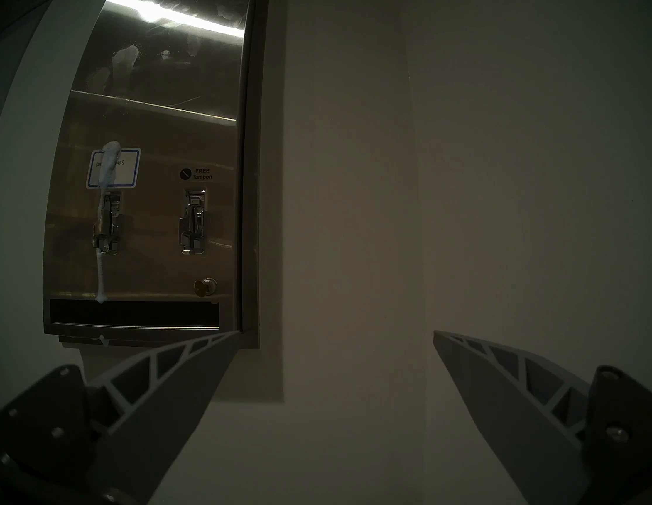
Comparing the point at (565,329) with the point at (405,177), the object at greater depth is the point at (405,177).
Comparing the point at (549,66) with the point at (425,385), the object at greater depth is the point at (425,385).
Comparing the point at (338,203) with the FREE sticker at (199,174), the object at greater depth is the point at (338,203).
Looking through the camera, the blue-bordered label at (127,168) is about 37.4 cm away.
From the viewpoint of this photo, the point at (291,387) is 40.7 cm away.
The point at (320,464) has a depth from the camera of 39.4 cm.
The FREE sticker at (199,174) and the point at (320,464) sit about 45.4 cm from each other.
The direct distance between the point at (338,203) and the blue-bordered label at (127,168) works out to 30.7 cm.
